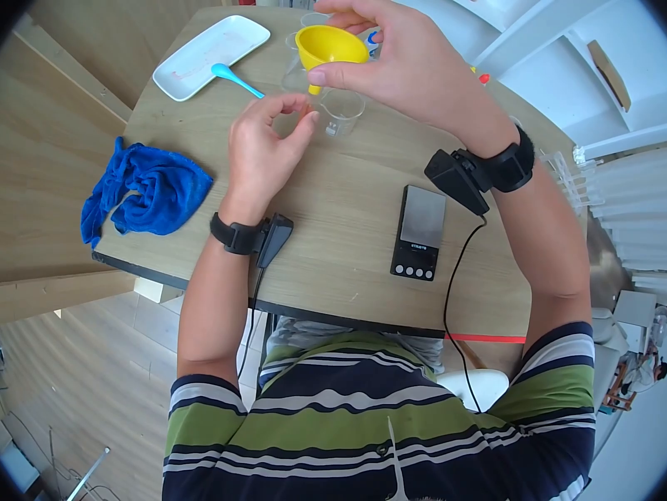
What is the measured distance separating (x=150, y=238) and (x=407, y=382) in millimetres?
440

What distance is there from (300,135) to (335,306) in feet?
0.789

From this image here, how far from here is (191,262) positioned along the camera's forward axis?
1.111ft

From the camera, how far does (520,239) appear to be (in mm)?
215

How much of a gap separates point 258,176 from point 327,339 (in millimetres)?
321

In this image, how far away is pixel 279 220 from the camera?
303 mm

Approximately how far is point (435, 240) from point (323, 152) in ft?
0.714

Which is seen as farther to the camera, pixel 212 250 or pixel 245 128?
pixel 212 250

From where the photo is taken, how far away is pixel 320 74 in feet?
0.526

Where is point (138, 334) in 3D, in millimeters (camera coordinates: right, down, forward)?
(-993, 419, 973)

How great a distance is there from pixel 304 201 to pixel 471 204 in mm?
235

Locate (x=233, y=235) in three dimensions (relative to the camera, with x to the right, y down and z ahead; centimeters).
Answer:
(-11.0, -1.6, 26.7)

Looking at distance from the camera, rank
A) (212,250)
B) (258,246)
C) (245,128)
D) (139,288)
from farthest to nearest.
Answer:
1. (139,288)
2. (258,246)
3. (212,250)
4. (245,128)

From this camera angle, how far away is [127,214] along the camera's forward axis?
11.28 inches

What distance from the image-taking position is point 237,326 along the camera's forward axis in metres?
0.318

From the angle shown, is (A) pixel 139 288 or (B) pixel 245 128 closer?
(B) pixel 245 128

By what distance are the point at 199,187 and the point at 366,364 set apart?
36.2 cm

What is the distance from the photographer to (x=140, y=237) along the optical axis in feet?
1.059

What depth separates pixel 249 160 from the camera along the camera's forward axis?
240 mm

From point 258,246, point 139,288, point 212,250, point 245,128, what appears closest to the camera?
point 245,128

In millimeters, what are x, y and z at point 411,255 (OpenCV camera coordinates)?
(116, 7, 371)

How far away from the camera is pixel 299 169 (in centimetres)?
36.7
